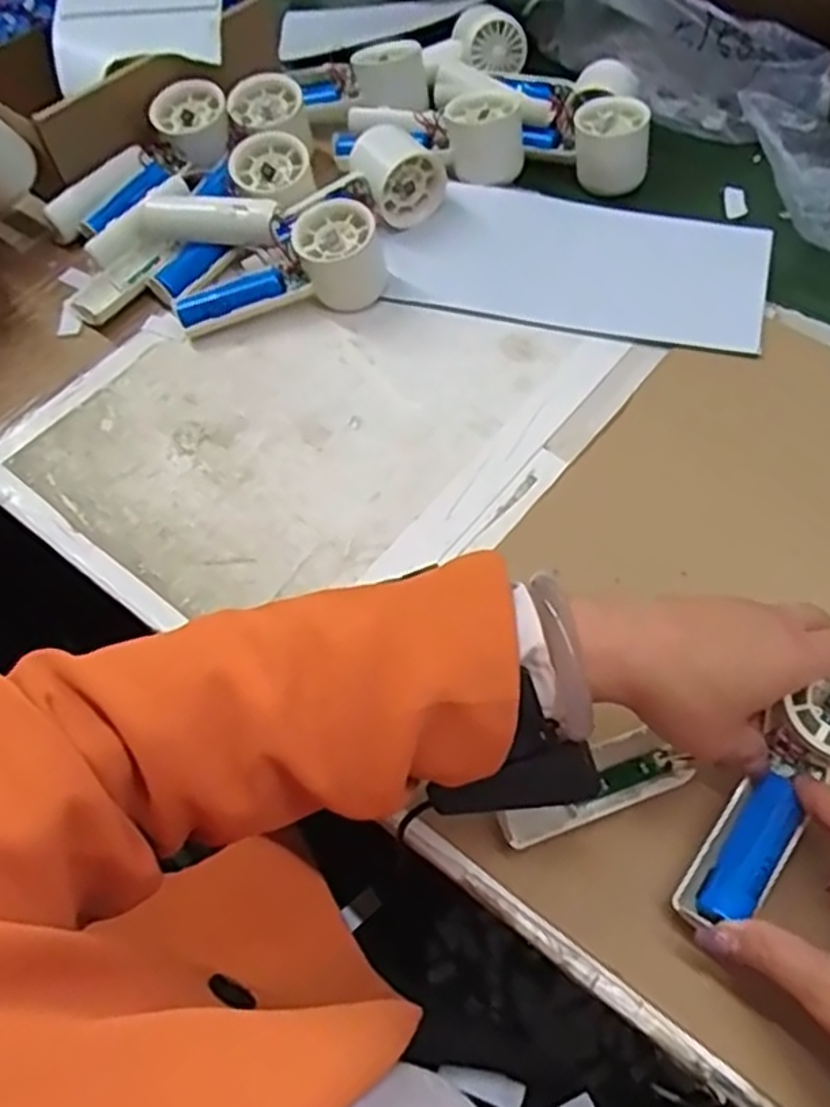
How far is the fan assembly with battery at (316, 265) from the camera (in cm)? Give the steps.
Opposite edges: (174, 307), (388, 271)
True span ~ 15.5 cm
Apparent span = sqrt((388 - 174)**2 + (307 - 271)**2) = 217 px
Focal length ~ 840 px
Depth = focal length * true span / apparent span = 840 * 15.5 / 217 = 60.0 cm
